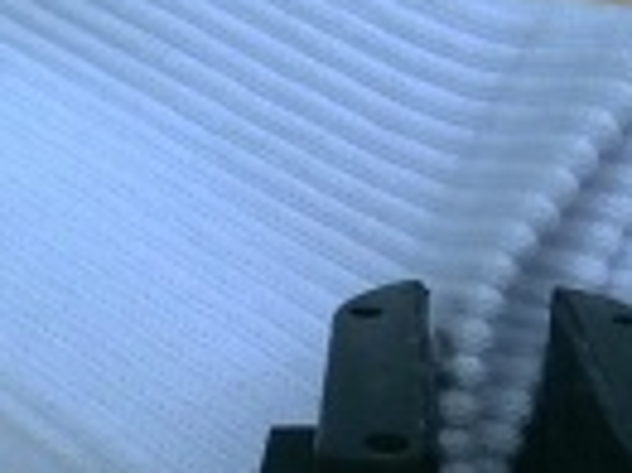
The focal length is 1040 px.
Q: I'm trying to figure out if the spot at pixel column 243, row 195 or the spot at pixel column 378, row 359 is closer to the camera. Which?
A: It looks like the spot at pixel column 378, row 359 is nearer.
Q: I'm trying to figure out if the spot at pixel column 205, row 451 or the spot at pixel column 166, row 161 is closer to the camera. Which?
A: It looks like the spot at pixel column 205, row 451 is nearer.
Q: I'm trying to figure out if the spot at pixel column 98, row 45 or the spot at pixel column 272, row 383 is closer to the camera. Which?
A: It looks like the spot at pixel column 272, row 383 is nearer.
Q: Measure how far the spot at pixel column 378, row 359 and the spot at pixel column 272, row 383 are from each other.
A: About 0.02 m apart.
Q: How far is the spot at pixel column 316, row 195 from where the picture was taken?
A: Roughly 0.12 m.
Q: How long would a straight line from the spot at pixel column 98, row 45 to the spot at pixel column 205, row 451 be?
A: Roughly 0.06 m in a straight line.
